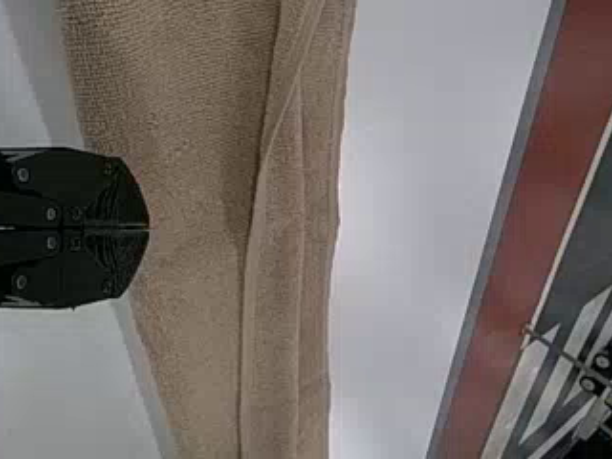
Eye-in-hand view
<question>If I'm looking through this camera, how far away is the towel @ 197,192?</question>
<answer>9.6in</answer>
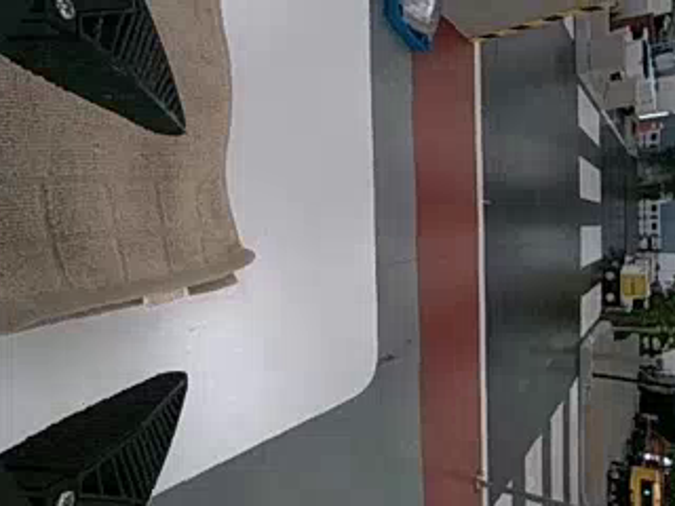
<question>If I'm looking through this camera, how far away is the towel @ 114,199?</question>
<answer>10.2in</answer>
